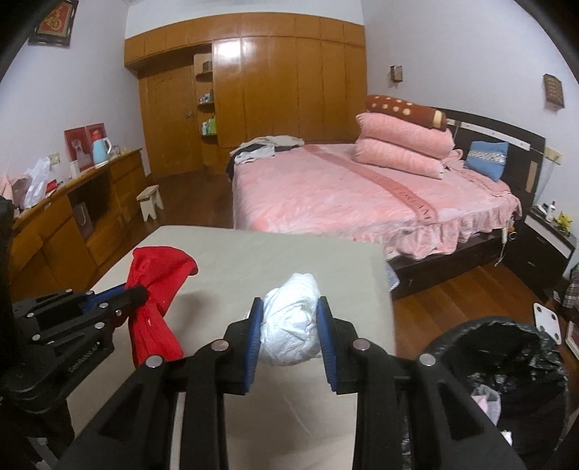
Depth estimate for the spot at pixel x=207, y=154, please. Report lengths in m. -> About 3.04 m
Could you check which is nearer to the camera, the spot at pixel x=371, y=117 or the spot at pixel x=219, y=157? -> The spot at pixel x=371, y=117
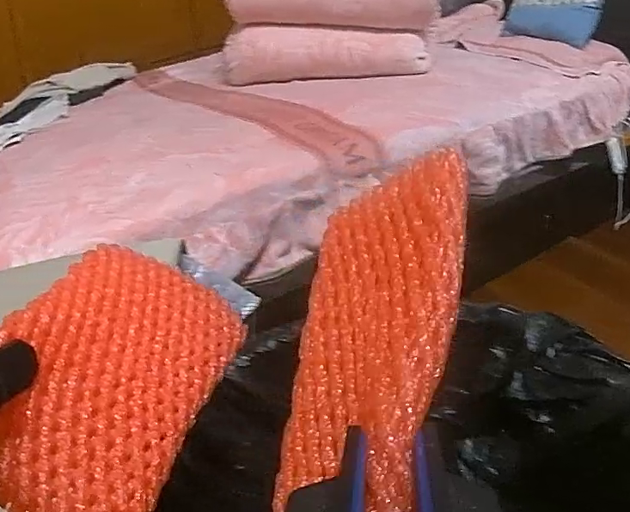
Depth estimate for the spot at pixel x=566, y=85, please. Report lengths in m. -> About 1.30 m
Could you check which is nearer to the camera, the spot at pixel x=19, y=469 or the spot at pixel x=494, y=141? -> The spot at pixel x=19, y=469
